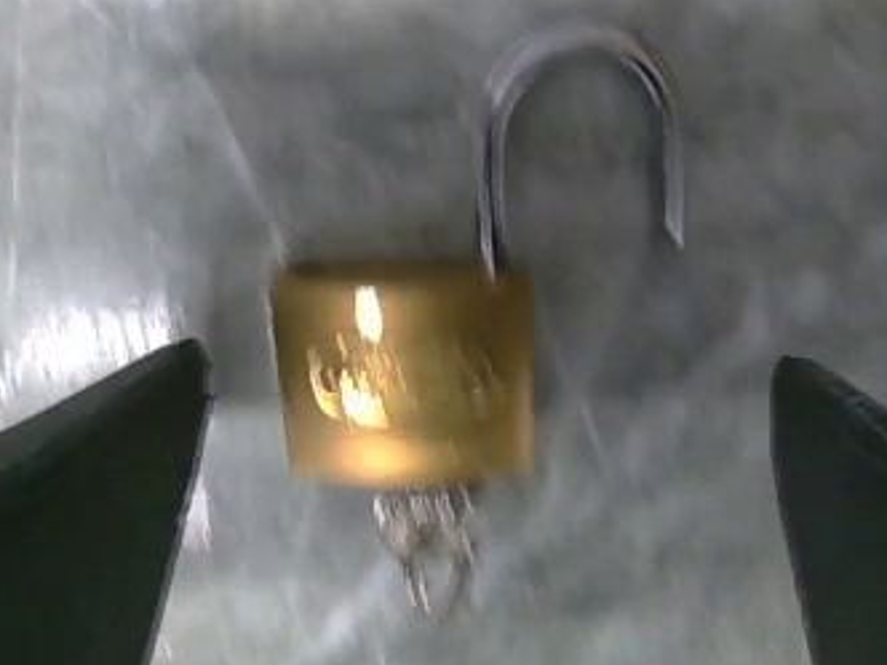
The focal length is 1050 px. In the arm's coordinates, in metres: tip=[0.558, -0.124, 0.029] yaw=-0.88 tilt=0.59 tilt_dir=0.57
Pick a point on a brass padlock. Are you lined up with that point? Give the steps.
Brass padlock: at (407, 356)
Where the gripper would land: (489, 373)
Offset right in the picture ≈ -0.011 m
Offset up in the picture ≈ 0.004 m
Picture right, in the arm's axes = (cos(yaw), sin(yaw)) = (cos(-0.88), sin(-0.88)) = (0.637, -0.771)
Picture up, in the arm's axes = (-sin(yaw), cos(yaw)) = (0.771, 0.637)
Move = offset right * picture right + offset up * picture up = -0.011 * (0.637, -0.771) + 0.004 * (0.771, 0.637) = (-0.004, 0.011) m
Goal = tip + move = (0.558, -0.124) + (-0.004, 0.011) = (0.554, -0.113) m
Distance to move = sqrt((-0.004)^2 + 0.011^2) = 0.012 m
Lined up (within 0.02 m)? 0.012 < 0.02, so yes
